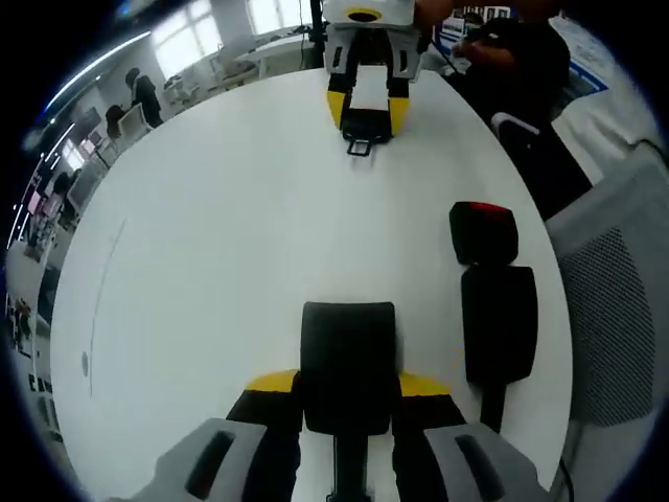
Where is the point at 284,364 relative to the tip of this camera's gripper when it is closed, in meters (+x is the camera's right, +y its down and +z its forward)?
(-0.040, 0.002, 0.009)

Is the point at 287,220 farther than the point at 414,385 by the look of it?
Yes

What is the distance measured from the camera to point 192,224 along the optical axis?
0.178 m

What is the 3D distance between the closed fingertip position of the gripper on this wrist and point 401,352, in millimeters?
33

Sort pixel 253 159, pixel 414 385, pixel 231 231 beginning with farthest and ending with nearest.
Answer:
pixel 253 159 → pixel 231 231 → pixel 414 385

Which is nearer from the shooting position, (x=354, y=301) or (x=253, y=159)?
(x=354, y=301)

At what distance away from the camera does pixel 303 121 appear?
23.0cm

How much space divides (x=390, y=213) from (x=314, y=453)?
0.176 meters

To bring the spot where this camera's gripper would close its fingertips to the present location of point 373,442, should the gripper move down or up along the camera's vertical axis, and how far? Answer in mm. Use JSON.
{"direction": "down", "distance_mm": 48}

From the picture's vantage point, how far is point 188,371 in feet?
0.401

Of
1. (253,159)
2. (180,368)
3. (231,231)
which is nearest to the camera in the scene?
(180,368)

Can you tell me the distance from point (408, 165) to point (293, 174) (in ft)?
0.349

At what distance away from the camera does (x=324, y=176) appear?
0.184 metres

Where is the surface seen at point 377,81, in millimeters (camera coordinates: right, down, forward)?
(59, -324, 286)

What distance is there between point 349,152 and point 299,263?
0.121 m

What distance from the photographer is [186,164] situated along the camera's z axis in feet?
0.748

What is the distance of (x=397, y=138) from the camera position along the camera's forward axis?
0.665 ft

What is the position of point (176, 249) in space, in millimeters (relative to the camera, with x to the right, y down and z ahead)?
(-161, -16, 168)

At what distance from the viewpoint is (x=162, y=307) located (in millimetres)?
144

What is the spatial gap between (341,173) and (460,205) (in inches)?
4.11

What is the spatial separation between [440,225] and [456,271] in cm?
3.8

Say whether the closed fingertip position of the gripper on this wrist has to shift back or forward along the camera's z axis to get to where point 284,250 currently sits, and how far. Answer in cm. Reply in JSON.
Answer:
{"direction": "forward", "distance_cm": 4.1}

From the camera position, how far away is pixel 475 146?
197mm

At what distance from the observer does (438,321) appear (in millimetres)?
129

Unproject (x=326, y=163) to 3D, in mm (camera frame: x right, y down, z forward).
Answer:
(-16, -95, 191)

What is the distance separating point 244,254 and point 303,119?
19.3cm

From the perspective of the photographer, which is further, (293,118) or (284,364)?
(293,118)
